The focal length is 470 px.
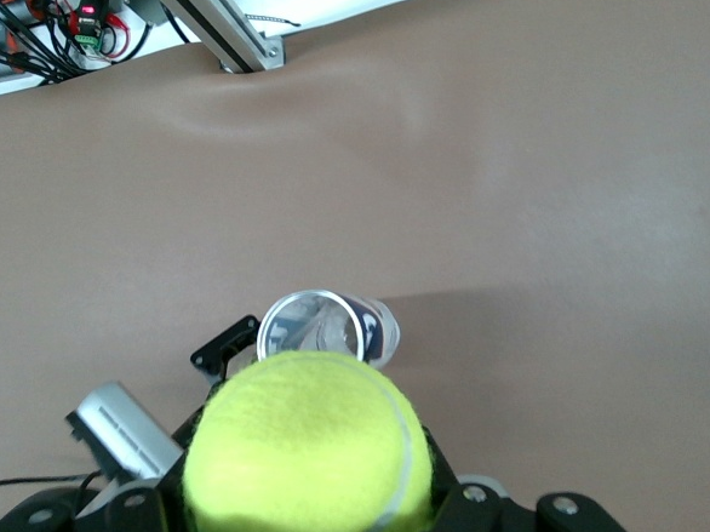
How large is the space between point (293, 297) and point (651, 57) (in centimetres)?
43.4

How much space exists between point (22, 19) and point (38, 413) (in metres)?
0.510

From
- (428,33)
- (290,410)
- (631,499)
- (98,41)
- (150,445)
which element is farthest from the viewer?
(98,41)

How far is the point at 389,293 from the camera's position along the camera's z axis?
1.669 ft

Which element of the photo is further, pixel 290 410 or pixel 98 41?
pixel 98 41

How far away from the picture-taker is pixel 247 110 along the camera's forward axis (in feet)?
1.796

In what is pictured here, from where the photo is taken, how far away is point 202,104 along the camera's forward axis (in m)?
0.558

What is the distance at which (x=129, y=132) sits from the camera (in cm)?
57.9

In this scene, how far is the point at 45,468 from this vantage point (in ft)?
1.894

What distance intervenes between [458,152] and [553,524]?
0.445 m

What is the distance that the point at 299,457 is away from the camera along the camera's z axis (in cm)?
10.9

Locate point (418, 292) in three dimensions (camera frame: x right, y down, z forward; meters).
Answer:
(0.068, 0.029, 0.503)

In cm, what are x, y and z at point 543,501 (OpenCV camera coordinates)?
(4.3, 5.4, 10.7)

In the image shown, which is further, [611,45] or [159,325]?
[159,325]

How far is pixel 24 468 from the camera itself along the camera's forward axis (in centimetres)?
58.3

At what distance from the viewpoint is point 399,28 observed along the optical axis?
0.518m

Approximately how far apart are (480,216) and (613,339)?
17.9cm

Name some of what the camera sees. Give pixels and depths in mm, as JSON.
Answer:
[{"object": "ball", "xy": [302, 461], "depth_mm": 109}]
